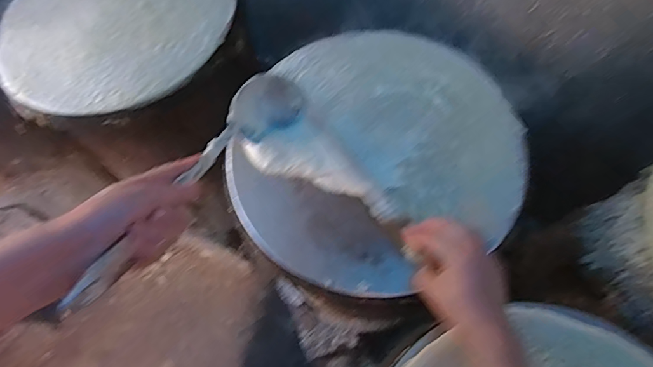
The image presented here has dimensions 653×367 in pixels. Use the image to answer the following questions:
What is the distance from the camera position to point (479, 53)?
872mm

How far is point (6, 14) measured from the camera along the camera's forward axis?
2.156 ft

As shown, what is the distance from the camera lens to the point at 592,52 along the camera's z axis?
788 mm

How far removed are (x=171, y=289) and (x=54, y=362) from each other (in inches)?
14.96

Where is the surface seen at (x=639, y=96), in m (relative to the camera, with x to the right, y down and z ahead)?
(0.598, -0.165, 0.794)

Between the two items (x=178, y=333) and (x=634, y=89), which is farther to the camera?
(x=178, y=333)

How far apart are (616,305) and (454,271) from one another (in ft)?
1.001

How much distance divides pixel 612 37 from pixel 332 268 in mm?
688

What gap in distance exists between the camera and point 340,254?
19.00 inches

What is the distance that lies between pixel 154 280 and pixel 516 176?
1.159 metres

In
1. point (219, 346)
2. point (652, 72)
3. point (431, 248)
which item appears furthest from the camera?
point (219, 346)

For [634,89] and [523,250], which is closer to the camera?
[634,89]

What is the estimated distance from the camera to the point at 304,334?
0.904 metres

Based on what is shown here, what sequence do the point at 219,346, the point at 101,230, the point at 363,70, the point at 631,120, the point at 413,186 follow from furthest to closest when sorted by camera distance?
the point at 219,346
the point at 631,120
the point at 363,70
the point at 413,186
the point at 101,230

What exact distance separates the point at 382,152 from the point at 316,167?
86 millimetres

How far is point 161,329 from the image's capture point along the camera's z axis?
1.256 m

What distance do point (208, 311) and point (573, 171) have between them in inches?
42.29

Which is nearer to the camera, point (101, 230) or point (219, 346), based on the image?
point (101, 230)

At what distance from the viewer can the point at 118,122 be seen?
1.909 feet

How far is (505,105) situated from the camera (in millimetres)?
548

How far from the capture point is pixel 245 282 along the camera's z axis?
1.271 metres

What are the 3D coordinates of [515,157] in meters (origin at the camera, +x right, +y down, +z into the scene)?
(0.237, -0.032, 0.521)

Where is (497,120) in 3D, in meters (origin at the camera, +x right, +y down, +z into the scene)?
(0.222, -0.082, 0.539)
